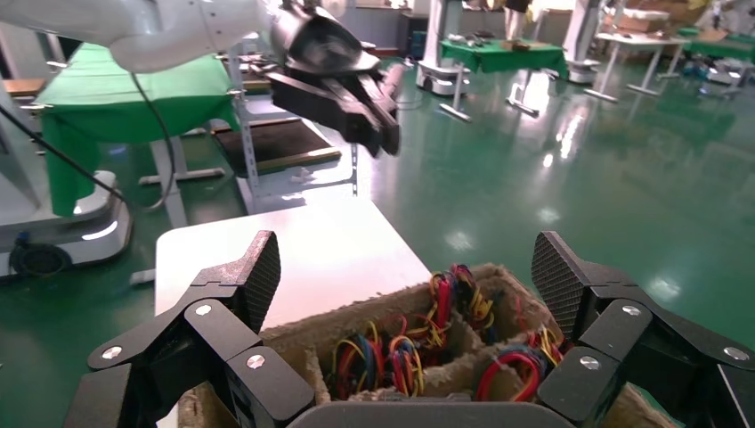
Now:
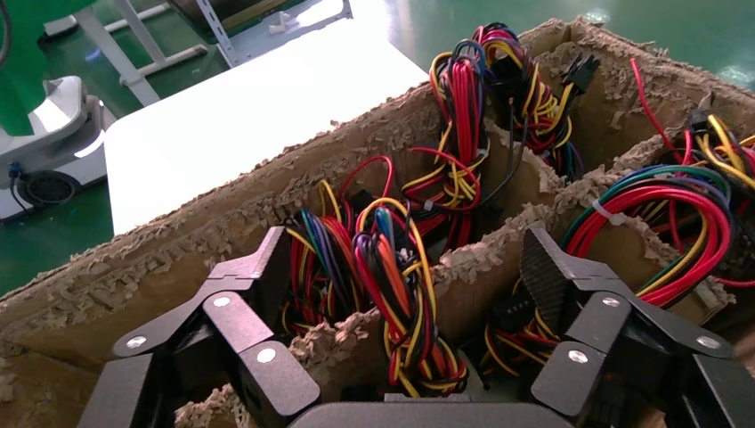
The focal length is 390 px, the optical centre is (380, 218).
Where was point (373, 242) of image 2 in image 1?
[402, 354]
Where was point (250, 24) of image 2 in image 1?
[275, 170]
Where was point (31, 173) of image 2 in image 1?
[34, 244]
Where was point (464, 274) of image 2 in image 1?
[433, 381]
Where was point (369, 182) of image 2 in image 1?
[388, 327]
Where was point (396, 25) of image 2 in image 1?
[382, 191]
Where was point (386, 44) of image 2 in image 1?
[386, 222]
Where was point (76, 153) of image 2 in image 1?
[84, 236]
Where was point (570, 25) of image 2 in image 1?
[497, 267]
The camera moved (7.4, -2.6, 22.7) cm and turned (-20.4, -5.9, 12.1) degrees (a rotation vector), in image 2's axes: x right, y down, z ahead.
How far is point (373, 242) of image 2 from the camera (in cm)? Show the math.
In image 1: (402, 354)
Lens distortion: small
Corrected for the turn = (402, 354) rotated by (20.4, 5.9, -12.1) degrees = (453, 200)
Parallax in x = 453 - 373 = 80 px
Pixels from centre = 453 - 380 = 73 px
Depth = (focal length * move right - pixels from centre * move ahead) / parallax = (390 * 7.4 - 73 * 22.7) / 80 = (2886 - 1657.1) / 80 = 1228.9 / 80 = 15.4 cm
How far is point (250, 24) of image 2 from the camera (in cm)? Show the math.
In image 1: (275, 170)
Lens distortion: small
Corrected for the turn = (275, 170) rotated by (20.4, 5.9, -12.1) degrees = (285, 42)
Parallax in x = 285 - 250 = 35 px
Pixels from centre = 285 - 380 = -95 px
Depth = (focal length * move right - pixels from centre * move ahead) / parallax = (390 * 7.4 - (-95) * 22.7) / 35 = (2886 - (-2156.5)) / 35 = 5042.5 / 35 = 144.1 cm
